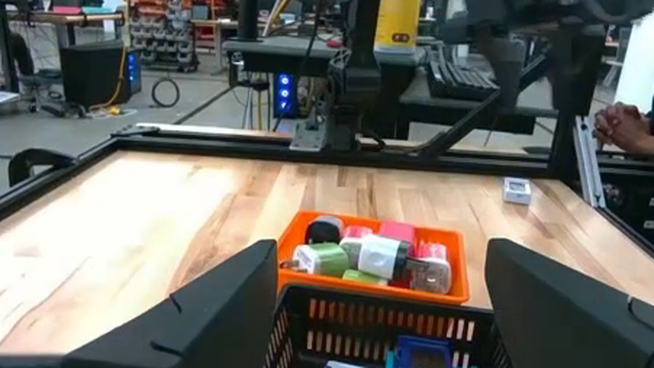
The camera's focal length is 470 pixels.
Q1. The spot at column 167, row 186 or the spot at column 12, row 92: which one is nearer the camera?
A1. spot at column 167, row 186

Q2. From this vantage point, how far off is the spot at column 431, row 67 in centimeters? Digits only.
A2. 115.6

Q3. Give me the range from the camera to the spot at column 179, row 196. I need it in centimeters. Digits only.
A3. 60.4

Q4. Estimate the camera's range to the spot at column 325, row 112. I need it in centimeters. Digits only.
A4. 75.5

Q5. If you measured straight from the spot at column 12, row 92 to the spot at column 179, row 196 with a ruler, what would you get in centimeters? Digits only.
A5. 418.7

Q6. From the camera's point of view, is the spot at column 19, row 76 more than 200 cm away? (yes/no)
A6. yes

Q7. What distance separates the spot at column 532, row 31 from the camera in centimeters? Digits only.
A7. 43.1

